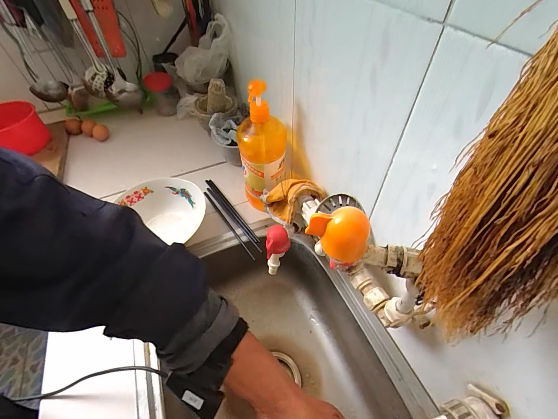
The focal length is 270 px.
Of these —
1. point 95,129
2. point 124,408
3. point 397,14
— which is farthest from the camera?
point 95,129

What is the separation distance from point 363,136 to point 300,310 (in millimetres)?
405

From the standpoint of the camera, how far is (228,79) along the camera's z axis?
2.757 ft

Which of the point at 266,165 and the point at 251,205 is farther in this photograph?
the point at 251,205

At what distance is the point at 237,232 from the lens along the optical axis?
57.1 centimetres

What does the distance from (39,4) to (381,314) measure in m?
0.99

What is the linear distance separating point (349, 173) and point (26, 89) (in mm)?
1026

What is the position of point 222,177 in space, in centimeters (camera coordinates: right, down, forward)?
(-14.5, -8.1, 68.8)

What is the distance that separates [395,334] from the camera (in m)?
0.42

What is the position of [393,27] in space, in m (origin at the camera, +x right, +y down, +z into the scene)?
(0.103, -0.164, 0.241)

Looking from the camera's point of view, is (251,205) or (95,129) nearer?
(251,205)

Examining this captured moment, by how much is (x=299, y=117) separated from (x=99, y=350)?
534 mm

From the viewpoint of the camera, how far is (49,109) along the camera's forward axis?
878 mm

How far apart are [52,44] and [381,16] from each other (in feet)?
2.83

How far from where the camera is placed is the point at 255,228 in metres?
0.58

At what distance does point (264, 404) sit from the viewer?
30.7cm

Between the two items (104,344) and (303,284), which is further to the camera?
(303,284)

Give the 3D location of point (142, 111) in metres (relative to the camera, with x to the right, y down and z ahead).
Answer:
(-0.445, -0.319, 0.869)

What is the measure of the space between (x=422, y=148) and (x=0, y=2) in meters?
0.94

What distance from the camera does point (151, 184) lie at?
0.60 metres

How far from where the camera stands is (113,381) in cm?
40.7

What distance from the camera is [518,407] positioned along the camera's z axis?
247 millimetres

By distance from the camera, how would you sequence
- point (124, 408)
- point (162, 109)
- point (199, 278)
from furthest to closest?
point (162, 109) > point (124, 408) > point (199, 278)
